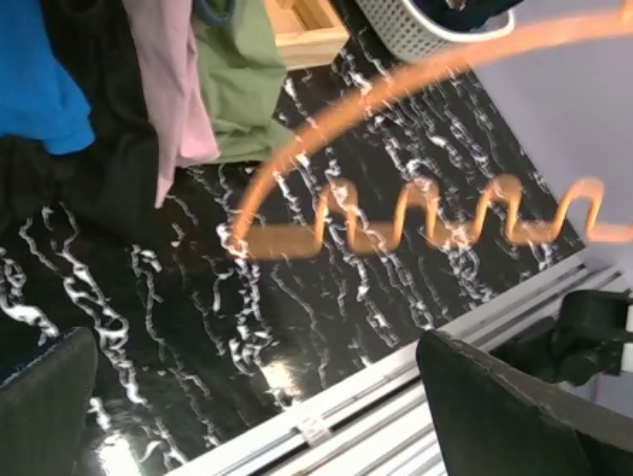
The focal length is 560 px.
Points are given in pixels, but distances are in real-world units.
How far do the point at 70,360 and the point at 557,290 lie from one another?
0.799 m

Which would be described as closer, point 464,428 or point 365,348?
point 464,428

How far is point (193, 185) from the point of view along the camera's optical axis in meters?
0.590

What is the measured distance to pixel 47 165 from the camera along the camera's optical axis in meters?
0.461

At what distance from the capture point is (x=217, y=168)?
61.6 centimetres

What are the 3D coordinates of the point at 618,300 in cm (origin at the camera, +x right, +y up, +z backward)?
(31.5, -6.6, -60.1)

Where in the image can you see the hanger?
(534, 232)

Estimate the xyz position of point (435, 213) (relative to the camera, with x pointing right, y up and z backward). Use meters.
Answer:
(0.156, 0.031, -0.755)

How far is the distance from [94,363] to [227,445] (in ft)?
1.239

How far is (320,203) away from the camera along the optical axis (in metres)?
0.665

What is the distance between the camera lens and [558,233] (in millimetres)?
874

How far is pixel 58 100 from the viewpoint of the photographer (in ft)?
1.455

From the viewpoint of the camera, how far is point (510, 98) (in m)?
0.948

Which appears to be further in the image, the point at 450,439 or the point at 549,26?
the point at 549,26

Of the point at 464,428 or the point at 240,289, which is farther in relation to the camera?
the point at 240,289

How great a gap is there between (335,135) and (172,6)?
0.338m

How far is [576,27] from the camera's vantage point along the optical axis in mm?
851

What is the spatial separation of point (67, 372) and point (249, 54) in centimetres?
48.2
